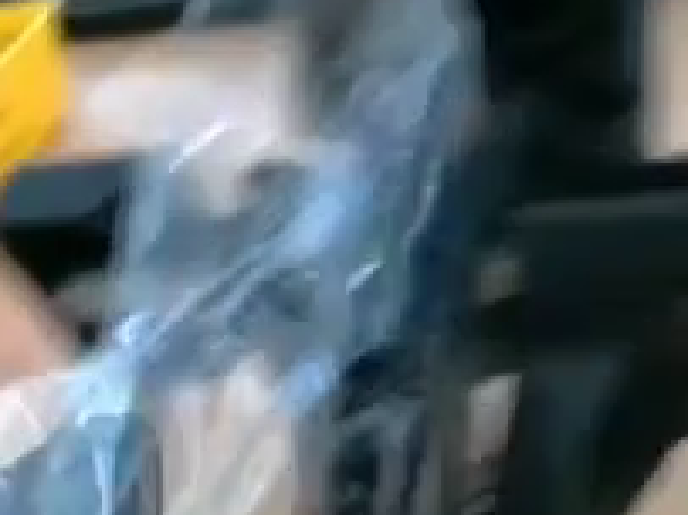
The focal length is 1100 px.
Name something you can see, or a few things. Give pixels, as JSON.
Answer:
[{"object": "wrapped disc", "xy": [320, 194]}]

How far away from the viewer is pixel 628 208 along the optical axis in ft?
0.51

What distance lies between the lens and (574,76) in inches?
6.74

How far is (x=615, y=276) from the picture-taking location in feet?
0.51

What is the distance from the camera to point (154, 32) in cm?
64.3

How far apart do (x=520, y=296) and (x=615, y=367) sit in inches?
0.67

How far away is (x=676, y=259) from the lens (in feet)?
0.51

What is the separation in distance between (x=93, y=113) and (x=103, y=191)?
40.3 centimetres

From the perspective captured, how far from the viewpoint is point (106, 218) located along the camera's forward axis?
19.0cm

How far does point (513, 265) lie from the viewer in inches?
6.07

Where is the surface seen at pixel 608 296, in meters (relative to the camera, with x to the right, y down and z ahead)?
(0.037, 0.005, 0.155)

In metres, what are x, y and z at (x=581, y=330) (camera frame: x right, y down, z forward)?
(0.034, 0.010, 0.156)

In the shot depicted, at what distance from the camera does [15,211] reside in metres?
0.19
